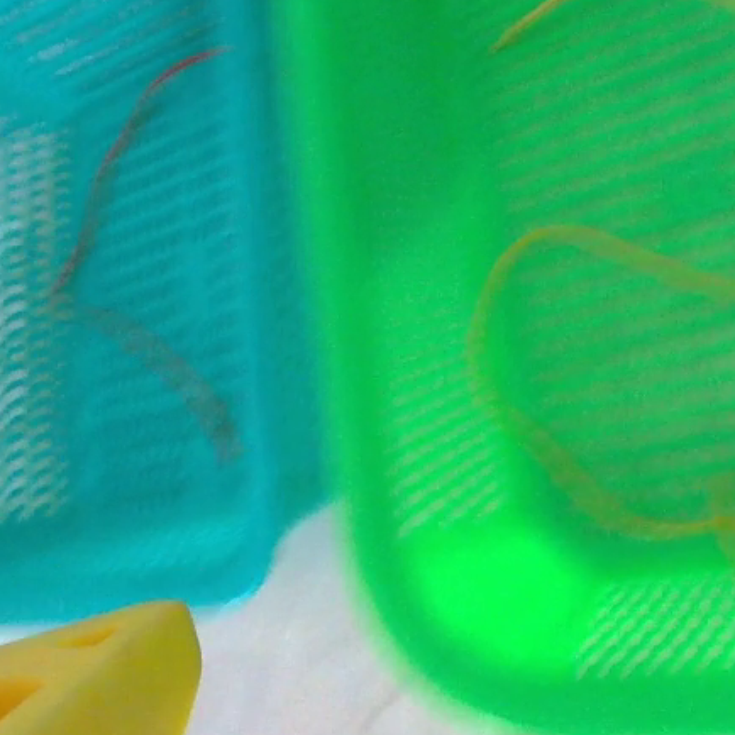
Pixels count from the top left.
Which one, up or down in the camera frame, makes the tool point straight at the green basket @ [646, 117]? Tell me briefly.
I'd say up.
Left or right: where is the teal basket @ [85, 495] relative to the jaws? Tell me briefly.
Left, as far as I can tell.
how much left or right till im lined up with the green basket @ [646, 117]
(Unit: cm) Roughly is fine. Tell me briefly.
That's 8 centimeters to the right.
